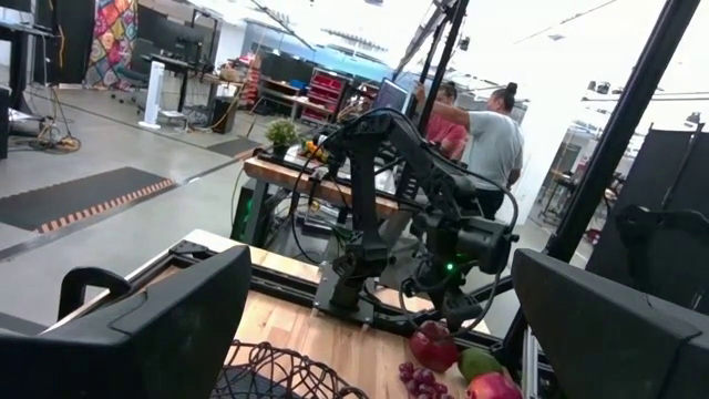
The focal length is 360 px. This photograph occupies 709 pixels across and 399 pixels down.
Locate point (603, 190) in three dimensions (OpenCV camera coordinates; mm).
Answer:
(434, -22, 626)

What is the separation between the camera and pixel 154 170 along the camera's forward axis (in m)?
3.548

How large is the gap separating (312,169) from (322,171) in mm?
53

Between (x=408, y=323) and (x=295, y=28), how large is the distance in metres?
5.601

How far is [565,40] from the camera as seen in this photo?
4.539 m

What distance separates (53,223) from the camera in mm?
2223

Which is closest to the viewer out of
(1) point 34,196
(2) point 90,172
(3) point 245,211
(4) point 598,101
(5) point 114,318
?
(5) point 114,318

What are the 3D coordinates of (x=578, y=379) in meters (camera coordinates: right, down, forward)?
(0.051, 0.040, 0.081)

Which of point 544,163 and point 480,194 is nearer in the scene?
point 480,194

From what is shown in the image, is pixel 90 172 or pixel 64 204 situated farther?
pixel 90 172

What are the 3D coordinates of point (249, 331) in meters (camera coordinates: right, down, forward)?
(-0.183, 0.222, 0.612)

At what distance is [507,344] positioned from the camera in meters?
0.730

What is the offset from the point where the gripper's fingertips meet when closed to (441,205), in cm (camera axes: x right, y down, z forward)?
(13.6, -1.3, 51.1)

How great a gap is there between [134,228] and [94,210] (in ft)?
1.167

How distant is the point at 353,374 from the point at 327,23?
5.571 metres

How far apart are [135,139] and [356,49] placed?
10.613ft

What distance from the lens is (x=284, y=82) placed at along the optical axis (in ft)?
18.337

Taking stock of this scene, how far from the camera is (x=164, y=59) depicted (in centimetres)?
494.7

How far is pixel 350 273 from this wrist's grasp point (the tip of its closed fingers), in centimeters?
60.2

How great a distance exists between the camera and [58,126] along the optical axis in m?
3.782

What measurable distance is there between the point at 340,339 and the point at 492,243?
326 millimetres

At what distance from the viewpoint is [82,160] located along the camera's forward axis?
3266mm

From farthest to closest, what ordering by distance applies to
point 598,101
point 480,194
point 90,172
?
point 598,101 > point 90,172 > point 480,194

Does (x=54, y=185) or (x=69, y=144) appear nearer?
(x=54, y=185)

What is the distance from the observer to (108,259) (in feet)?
6.706

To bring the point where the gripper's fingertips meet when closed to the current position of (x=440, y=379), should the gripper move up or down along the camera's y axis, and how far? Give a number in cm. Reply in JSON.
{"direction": "down", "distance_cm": 29.8}

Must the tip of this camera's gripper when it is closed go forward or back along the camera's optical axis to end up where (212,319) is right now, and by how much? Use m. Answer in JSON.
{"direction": "back", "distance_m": 0.027}
